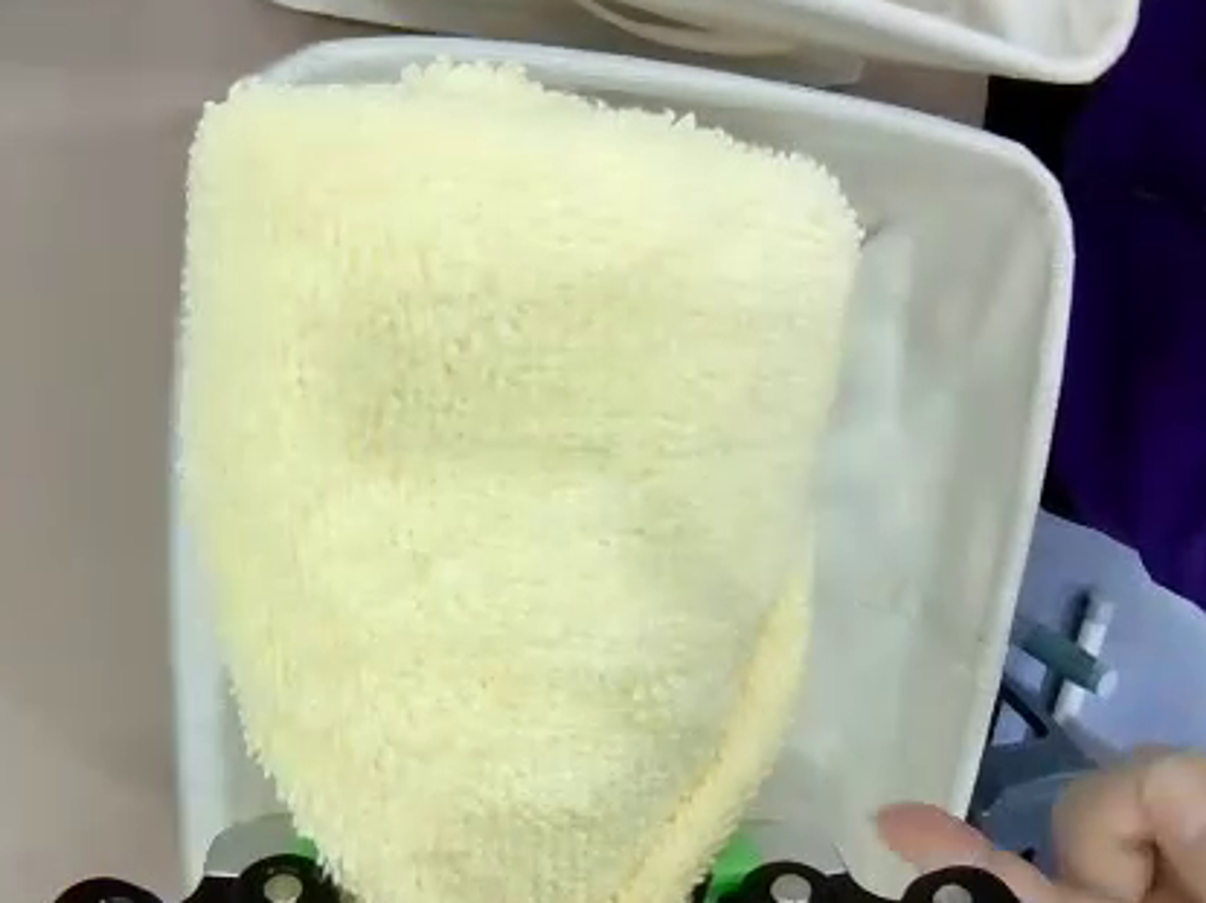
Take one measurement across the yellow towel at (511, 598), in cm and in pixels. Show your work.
Physical span ≈ 6.4 cm
Opposite edges: (214, 578), (806, 618)
Span in pixels = √((806 − 214)² + (618 − 578)²) = 593 px
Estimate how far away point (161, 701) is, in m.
0.34
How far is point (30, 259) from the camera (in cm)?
29.0
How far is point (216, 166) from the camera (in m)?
0.10
